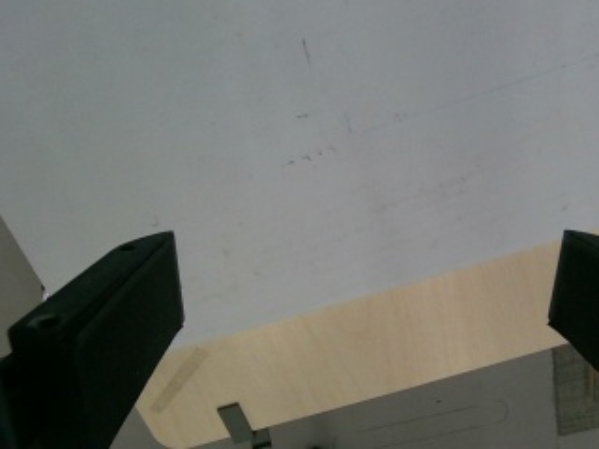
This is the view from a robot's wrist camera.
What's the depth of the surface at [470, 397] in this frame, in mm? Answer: 1118
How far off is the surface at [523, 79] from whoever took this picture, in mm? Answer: 257
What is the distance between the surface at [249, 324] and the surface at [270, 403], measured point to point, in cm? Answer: 9.2
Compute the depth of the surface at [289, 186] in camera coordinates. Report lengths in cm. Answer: 28.3
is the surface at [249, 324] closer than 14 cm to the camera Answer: Nope.
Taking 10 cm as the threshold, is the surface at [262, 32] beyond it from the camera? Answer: Yep.
